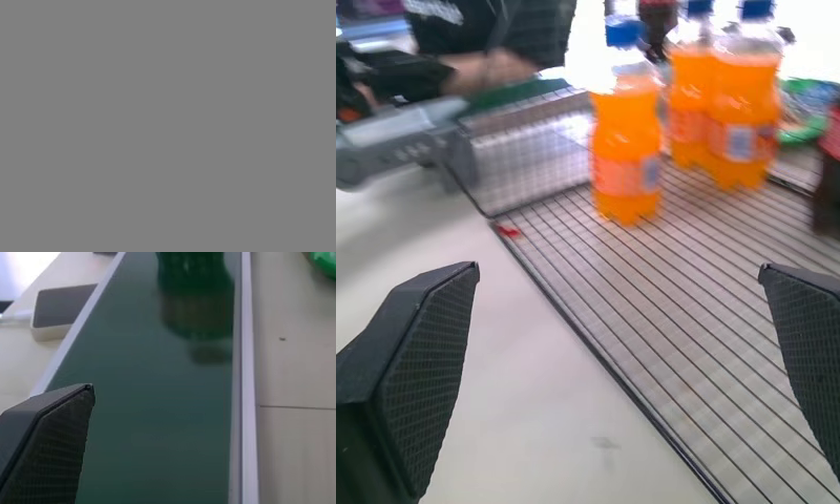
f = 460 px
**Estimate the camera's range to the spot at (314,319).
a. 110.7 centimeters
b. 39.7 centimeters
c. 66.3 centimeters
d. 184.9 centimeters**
b.

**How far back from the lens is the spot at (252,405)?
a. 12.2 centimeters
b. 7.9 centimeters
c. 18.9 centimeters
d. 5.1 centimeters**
c.

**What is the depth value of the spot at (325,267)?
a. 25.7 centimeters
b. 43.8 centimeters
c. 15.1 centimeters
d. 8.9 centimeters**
b.

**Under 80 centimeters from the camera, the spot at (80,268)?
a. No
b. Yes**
b.

